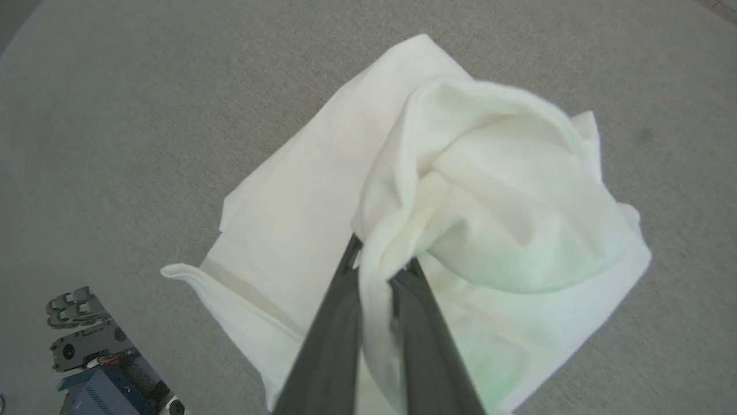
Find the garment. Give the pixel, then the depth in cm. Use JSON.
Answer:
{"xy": [277, 219], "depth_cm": 17.1}

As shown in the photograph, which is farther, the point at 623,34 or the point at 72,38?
the point at 72,38

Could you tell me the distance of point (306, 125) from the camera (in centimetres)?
17.7

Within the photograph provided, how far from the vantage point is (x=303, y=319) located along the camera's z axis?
0.162m

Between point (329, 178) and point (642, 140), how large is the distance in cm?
18.6

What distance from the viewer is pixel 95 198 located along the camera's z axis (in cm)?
19.4

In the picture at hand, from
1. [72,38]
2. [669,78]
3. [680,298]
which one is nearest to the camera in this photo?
[680,298]

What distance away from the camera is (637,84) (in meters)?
0.168

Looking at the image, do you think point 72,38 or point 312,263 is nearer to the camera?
point 312,263

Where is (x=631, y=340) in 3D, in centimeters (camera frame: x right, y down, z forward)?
(13.8, 7.0, 14.3)

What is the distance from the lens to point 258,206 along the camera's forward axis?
173 millimetres

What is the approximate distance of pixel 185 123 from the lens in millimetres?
193

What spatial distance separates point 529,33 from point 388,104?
0.352 ft

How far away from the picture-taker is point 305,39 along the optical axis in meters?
0.195

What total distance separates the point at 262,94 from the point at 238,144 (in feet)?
0.125

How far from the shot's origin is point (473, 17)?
0.187m

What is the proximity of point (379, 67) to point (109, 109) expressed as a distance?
20.3 centimetres

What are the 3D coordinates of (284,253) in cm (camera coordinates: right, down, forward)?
(-5.0, 2.8, 16.8)
